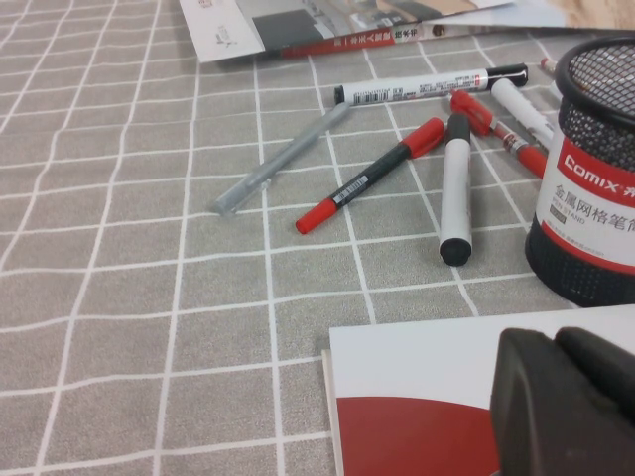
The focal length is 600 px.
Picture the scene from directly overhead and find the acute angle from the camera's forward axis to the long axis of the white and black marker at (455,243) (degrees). 12
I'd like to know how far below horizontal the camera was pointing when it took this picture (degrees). 40
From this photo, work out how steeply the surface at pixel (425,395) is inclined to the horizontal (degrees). 1
